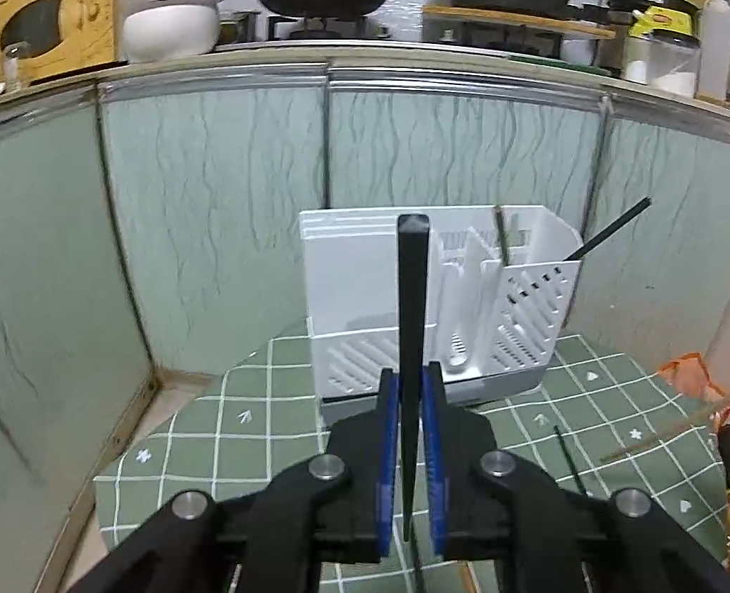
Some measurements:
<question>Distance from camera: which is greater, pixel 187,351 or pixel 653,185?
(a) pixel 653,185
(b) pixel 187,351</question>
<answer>(b)</answer>
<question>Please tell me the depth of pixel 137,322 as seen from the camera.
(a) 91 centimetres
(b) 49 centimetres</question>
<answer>(a)</answer>
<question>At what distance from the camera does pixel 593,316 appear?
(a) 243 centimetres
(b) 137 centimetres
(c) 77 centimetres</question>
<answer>(c)</answer>
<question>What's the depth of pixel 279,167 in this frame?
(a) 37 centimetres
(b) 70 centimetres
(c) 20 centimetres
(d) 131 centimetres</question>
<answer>(b)</answer>
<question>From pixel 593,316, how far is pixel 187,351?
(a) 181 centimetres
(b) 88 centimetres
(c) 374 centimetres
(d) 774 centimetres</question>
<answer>(b)</answer>
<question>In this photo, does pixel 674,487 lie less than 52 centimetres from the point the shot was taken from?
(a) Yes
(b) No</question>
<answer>(a)</answer>
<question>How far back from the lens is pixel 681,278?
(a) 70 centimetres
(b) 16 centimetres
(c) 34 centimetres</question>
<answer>(a)</answer>
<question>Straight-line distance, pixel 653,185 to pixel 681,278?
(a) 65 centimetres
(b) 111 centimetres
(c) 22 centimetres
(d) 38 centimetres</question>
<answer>(c)</answer>
